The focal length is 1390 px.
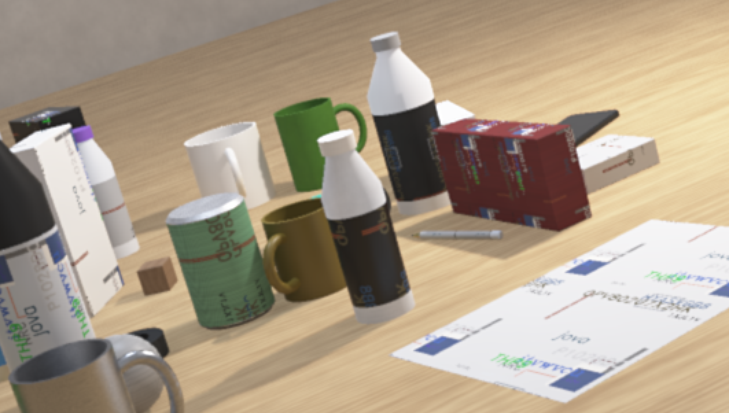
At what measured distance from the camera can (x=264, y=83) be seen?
271.4cm

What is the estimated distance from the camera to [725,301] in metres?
1.005

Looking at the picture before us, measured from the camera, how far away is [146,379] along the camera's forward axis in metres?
1.087

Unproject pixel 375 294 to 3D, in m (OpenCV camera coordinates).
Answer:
(0.009, 0.073, 1.162)

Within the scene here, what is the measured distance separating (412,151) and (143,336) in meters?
0.359

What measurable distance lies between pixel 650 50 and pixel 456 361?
3.473ft

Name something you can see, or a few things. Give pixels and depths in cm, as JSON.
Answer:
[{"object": "mug", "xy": [232, 163], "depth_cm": 165.9}, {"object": "box", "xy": [615, 159], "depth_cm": 137.6}, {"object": "bottle", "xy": [407, 128], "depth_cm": 144.3}, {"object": "cube", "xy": [157, 276], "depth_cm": 144.4}]

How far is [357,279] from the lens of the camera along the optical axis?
3.813ft

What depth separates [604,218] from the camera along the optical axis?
4.184ft

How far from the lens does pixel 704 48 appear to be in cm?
188.5

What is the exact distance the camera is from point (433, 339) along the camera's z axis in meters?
1.095

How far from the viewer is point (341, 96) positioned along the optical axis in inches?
91.21

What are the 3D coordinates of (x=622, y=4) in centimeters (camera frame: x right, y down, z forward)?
(45.2, -35.4, 243.8)

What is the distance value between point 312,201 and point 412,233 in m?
0.133
